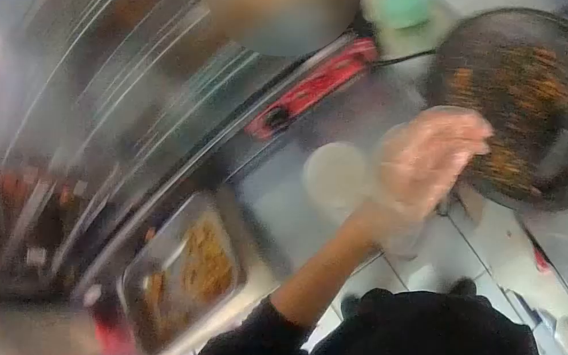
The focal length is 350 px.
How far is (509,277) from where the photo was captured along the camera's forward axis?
102.0cm

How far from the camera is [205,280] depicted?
61.9cm

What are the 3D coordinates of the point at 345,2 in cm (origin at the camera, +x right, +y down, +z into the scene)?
(9.8, -32.6, 59.3)

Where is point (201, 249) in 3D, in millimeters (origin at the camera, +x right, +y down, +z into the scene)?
(-161, 131, 650)

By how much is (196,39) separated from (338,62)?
262mm

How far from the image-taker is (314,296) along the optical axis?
337 mm

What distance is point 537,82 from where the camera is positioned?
43.8 cm

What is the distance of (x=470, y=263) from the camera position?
3.718 ft

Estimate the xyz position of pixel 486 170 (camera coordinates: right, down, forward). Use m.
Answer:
(0.283, -0.012, 0.438)

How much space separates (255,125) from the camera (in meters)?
0.572

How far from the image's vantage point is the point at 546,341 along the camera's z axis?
0.902m

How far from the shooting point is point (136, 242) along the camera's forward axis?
0.623 meters

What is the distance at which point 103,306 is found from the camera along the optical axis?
72.4 cm
